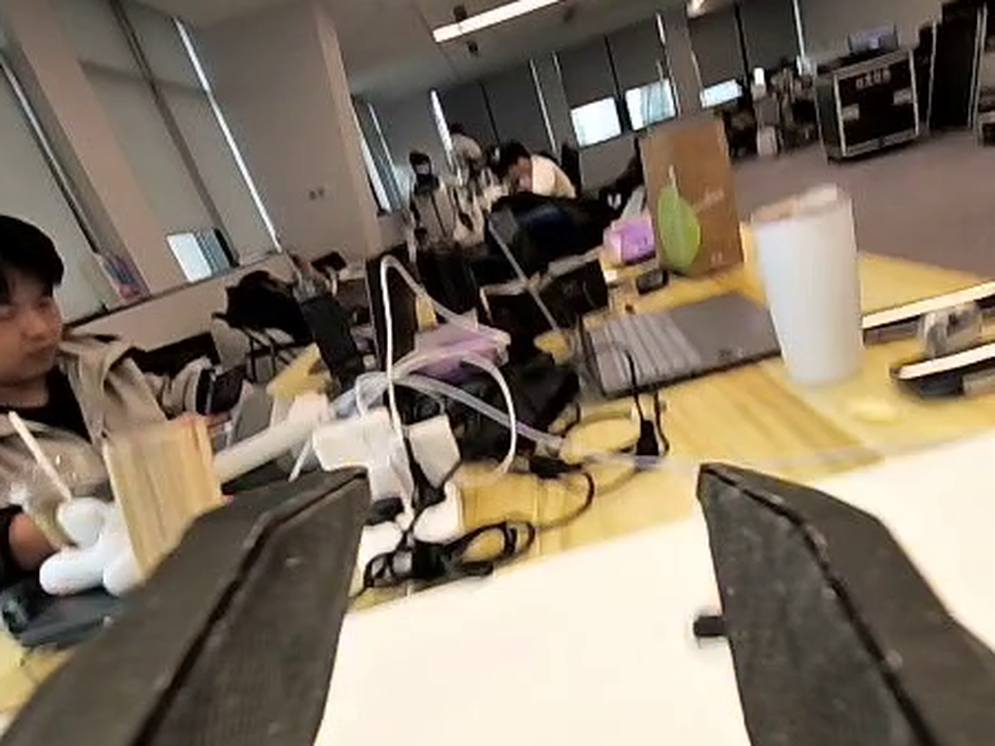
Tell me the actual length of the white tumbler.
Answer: About 178 millimetres
